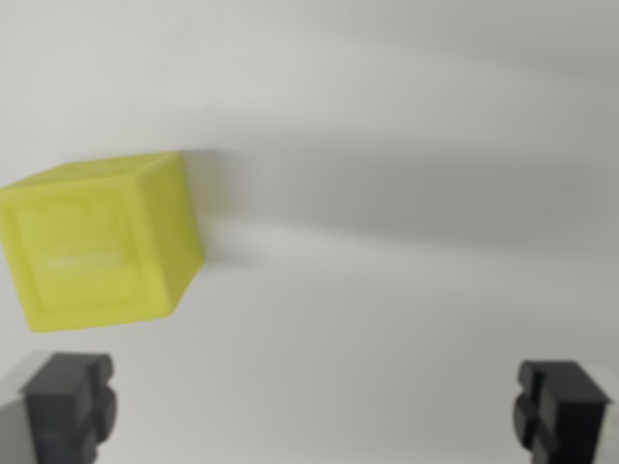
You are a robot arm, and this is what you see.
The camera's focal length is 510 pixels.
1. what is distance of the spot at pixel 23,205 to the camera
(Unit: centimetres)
Looks like 17.9 centimetres.
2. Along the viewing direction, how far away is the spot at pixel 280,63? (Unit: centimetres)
About 21.2 centimetres from the camera.
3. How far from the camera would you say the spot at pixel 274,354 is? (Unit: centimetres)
24.8 centimetres from the camera.
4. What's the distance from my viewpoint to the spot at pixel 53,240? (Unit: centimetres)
Around 18.3 centimetres.
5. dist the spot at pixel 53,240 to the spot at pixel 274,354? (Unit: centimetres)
Approximately 11.3 centimetres.
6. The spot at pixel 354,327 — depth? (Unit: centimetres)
Somewhere near 24.3 centimetres.
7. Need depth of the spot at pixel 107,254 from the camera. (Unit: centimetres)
I'd say 18.4 centimetres.
